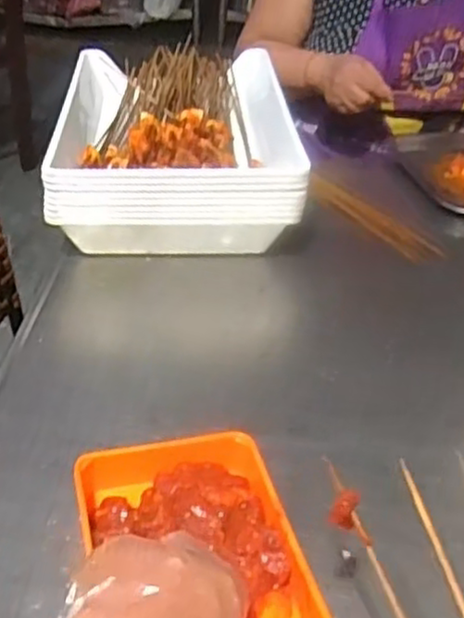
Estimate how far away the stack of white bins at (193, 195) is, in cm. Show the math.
Edges: (41, 163), (311, 163)
True span ≈ 32.5 cm
Span in the image = 311 - 41 = 270 px
Focal length ≈ 710 px
Distance = focal length · true span / span in the image = 710 · 32.5 / 270 = 85.5 cm
